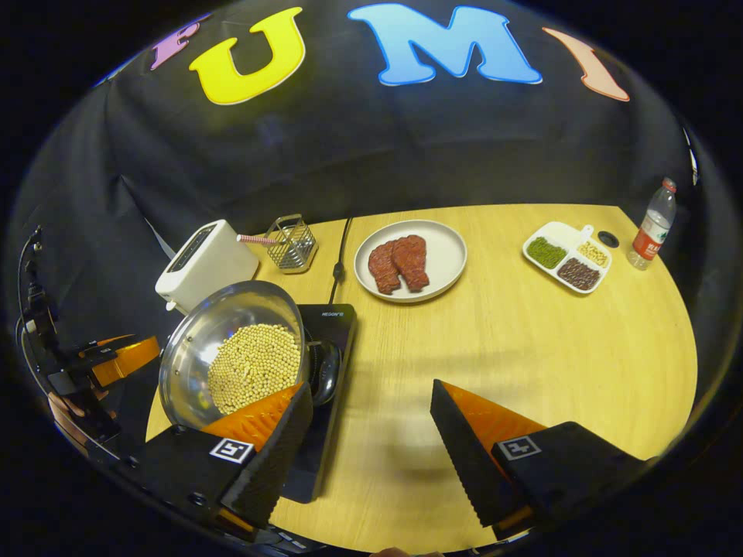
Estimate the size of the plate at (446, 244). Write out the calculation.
Actual size ≈ 21.2 cm
Edges: (356, 276), (465, 245)
Size in pixels = √((465 − 356)² + (276 − 245)²) = 113 px
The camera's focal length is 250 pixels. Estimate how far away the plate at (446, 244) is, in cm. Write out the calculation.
Depth = focal length × actual size / size in pixels = 250 × 21.2 / 113 = 46.9 cm
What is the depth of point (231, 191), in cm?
60.0
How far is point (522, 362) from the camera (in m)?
0.272
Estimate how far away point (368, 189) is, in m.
0.566
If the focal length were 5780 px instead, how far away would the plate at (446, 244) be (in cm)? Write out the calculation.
Depth = focal length × actual size / size in pixels = 5780 × 21.2 / 113 = 1084.4 cm
